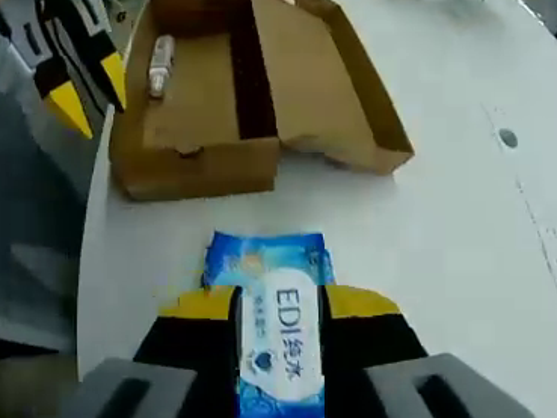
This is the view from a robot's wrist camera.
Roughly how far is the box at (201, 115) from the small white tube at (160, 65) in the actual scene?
The box at (201, 115) and the small white tube at (160, 65) sit about 3.8 inches from each other.
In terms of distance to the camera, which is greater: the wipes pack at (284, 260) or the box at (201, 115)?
From the camera's viewpoint, the farther of the wipes pack at (284, 260) and the box at (201, 115) is the box.
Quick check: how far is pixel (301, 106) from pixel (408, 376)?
From pixel (301, 106) to pixel (408, 376) it is 11.6 inches.
